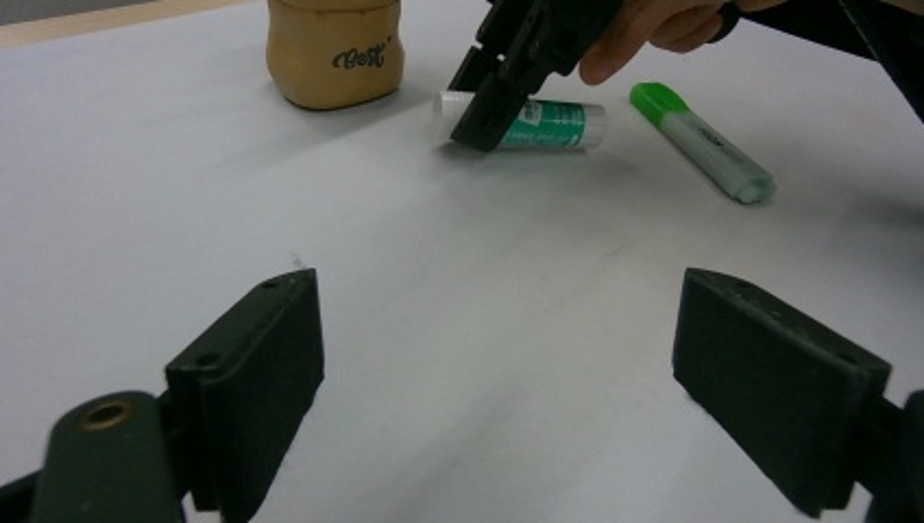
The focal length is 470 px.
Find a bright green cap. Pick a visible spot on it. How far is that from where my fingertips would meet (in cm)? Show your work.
Where the fingertips would meet: at (502, 293), depth ~ 11.4 cm
Bright green cap: at (659, 101), depth ~ 31.6 cm
Ahead = object depth - fingertip depth = 31.6 - 11.4 = 20.2 cm
Right of the fingertips ~ 12.3 cm
Down from the fingertips ~ -11.5 cm
Distance = sqrt(ahead**2 + right**2 + down**2) = sqrt(20.2**2 + 12.3**2 + (-11.5)**2) = 26.3 cm
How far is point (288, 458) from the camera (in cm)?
15.1
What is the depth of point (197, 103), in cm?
28.6
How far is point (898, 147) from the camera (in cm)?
33.6
